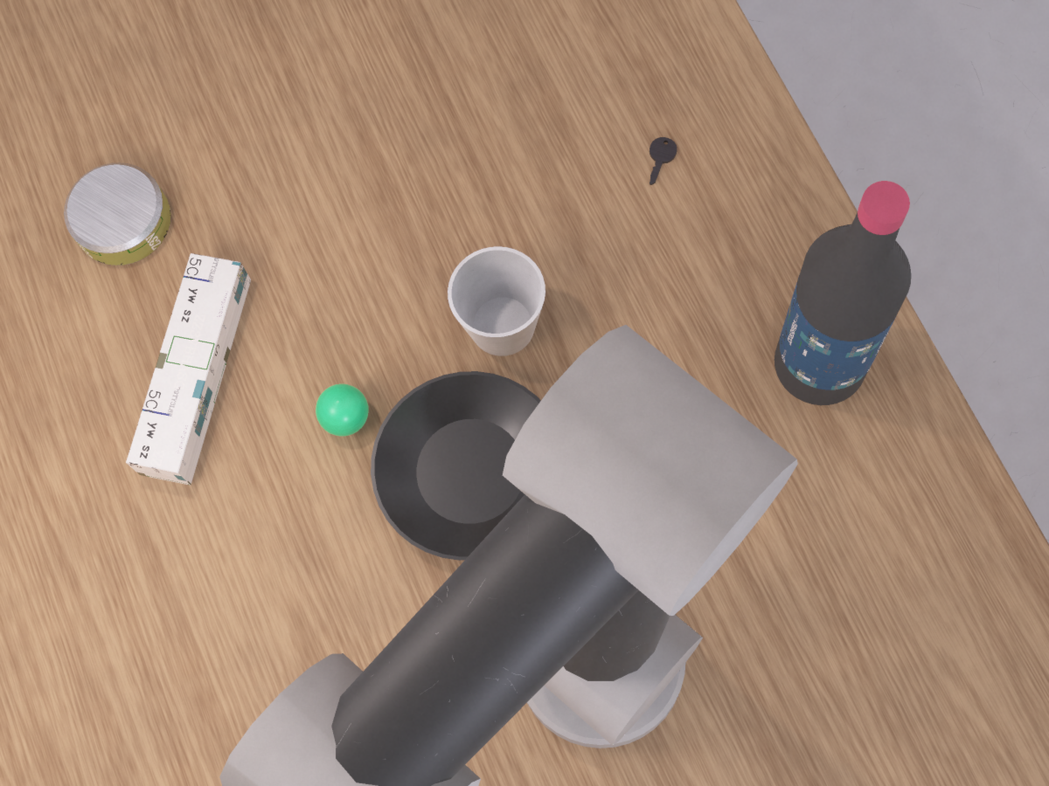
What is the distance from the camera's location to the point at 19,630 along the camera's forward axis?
46.96 inches

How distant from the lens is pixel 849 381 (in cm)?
116.6

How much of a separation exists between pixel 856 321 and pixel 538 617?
41.3 cm

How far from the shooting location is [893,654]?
115.2 centimetres

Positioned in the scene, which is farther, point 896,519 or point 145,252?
point 145,252

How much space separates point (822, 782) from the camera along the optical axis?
1125mm

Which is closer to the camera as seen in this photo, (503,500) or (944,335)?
(503,500)

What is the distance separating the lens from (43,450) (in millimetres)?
1240

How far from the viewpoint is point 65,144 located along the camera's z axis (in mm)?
1331

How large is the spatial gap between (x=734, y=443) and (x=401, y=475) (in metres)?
0.55

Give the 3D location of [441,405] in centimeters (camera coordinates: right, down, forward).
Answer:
(-6.8, 1.0, 122.2)

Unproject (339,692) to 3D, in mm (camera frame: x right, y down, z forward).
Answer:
(-101, 164, 815)

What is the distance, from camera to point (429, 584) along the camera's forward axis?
1.19 meters

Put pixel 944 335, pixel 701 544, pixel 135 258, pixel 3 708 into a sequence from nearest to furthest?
pixel 701 544
pixel 3 708
pixel 135 258
pixel 944 335

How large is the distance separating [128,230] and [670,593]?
2.405 ft

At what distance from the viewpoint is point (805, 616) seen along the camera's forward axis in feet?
3.82

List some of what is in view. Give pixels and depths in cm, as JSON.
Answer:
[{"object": "bottle", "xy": [845, 300], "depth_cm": 102.9}, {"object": "ball", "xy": [342, 410], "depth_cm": 119.4}]

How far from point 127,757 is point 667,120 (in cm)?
69.5
